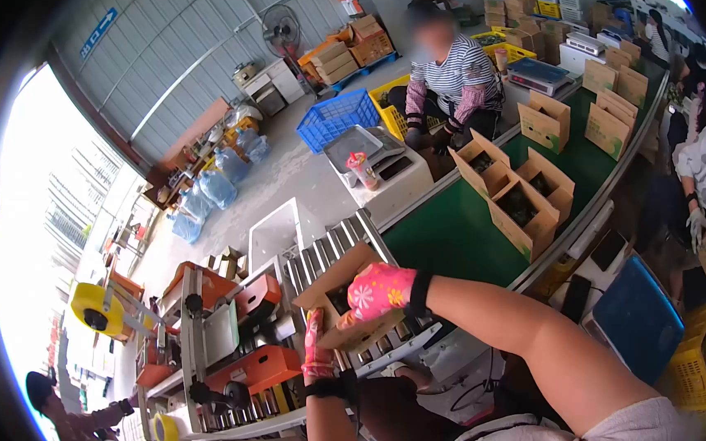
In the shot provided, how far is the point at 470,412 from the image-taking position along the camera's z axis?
72.1 centimetres

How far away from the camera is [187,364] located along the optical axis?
48.7 centimetres

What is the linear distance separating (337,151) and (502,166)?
0.91 m

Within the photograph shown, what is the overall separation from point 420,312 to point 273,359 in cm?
42.6

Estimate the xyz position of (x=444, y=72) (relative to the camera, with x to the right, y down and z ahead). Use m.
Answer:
(0.435, -0.759, 1.057)

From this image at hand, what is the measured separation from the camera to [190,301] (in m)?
0.61

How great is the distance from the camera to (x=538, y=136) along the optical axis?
2.517ft

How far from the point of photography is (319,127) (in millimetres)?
2376

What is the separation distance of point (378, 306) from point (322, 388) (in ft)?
0.76

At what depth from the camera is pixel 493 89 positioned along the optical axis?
3.628 ft

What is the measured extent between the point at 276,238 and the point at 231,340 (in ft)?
3.59

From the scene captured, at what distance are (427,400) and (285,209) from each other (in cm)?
133.7

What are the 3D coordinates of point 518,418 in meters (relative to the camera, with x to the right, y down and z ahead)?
(0.291, 0.355, 0.274)

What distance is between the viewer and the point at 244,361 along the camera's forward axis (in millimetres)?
571

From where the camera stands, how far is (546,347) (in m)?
0.19

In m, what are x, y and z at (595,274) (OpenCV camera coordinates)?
(0.755, 0.155, 0.502)

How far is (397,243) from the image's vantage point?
0.90 metres
